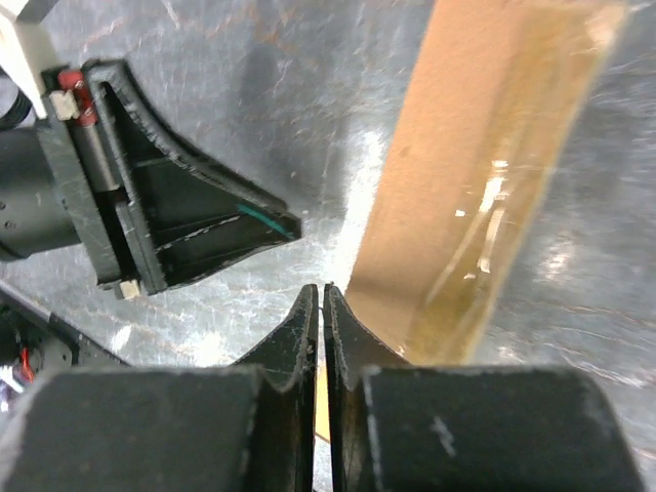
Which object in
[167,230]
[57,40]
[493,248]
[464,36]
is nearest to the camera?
[464,36]

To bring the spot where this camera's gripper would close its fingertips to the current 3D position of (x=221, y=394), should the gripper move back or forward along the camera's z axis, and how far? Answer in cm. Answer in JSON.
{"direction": "back", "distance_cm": 11.0}

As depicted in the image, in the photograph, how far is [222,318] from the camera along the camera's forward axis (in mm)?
309

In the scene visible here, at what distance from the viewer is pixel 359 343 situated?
0.305 ft

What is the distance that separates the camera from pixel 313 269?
267mm

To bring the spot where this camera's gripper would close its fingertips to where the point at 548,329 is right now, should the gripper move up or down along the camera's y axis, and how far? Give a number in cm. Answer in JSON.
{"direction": "down", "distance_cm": 2.6}

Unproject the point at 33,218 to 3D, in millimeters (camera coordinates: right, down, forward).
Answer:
(-122, -12, 165)

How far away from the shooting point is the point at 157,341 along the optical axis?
1.135ft

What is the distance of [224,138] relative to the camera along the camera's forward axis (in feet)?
0.921

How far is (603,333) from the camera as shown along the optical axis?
20.2 centimetres

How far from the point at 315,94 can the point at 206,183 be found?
0.099 metres

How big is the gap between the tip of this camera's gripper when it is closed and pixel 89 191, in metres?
0.103

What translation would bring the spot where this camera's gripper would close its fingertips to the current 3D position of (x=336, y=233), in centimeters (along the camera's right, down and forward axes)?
(0.9, -2.7, 10.7)

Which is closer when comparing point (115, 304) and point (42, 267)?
point (115, 304)

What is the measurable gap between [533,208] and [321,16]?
16.4cm

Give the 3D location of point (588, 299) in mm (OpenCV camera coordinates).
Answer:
(134, 27, 202)

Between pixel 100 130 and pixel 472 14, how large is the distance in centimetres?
14.1

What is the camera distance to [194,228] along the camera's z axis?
0.641ft

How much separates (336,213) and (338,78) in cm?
8.1

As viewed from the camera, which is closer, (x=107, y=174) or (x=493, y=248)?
(x=107, y=174)

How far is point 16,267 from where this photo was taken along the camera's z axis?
1.386ft

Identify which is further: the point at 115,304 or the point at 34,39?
the point at 115,304

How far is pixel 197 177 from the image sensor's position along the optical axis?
0.186 meters

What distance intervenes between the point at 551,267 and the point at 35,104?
0.791 ft

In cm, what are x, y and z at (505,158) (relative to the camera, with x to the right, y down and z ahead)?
(9.0, -4.4, 19.9)

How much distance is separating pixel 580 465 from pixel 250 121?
26.9 centimetres

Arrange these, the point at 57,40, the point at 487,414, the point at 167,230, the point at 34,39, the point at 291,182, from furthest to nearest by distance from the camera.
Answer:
the point at 57,40 → the point at 291,182 → the point at 167,230 → the point at 34,39 → the point at 487,414
